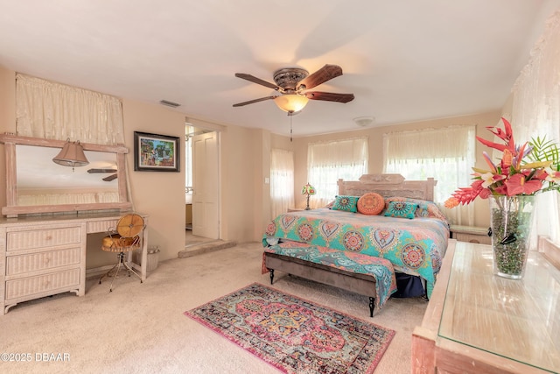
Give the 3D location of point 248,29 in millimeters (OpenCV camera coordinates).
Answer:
(-252, -1245, 1994)

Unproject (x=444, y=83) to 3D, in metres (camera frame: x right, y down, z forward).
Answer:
(1.98, -1.24, 3.04)

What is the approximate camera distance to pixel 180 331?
2.15m

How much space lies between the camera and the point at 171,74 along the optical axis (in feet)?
9.32

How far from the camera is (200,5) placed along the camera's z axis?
5.70ft

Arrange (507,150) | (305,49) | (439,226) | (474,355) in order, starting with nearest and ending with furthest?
1. (474,355)
2. (507,150)
3. (305,49)
4. (439,226)

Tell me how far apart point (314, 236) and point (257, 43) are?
2301 mm

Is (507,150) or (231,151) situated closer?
(507,150)

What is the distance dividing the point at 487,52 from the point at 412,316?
258 centimetres

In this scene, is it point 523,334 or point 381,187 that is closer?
point 523,334

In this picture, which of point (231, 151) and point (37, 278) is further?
point (231, 151)

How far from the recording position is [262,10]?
70.2 inches

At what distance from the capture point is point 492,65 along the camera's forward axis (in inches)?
101

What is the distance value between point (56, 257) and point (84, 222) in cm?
42

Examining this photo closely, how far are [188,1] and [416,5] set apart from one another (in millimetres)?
1546

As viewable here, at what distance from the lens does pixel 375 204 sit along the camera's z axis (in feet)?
13.8

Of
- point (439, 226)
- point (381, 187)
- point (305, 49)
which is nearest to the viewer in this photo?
point (305, 49)

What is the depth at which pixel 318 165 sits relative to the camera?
6.07 metres

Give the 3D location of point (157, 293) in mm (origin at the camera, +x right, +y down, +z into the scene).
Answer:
(-1409, 1224, 2893)

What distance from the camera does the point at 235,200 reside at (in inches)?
209

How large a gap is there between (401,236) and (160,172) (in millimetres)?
3600

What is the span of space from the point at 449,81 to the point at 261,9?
243 centimetres

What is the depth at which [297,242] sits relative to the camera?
3.42 metres
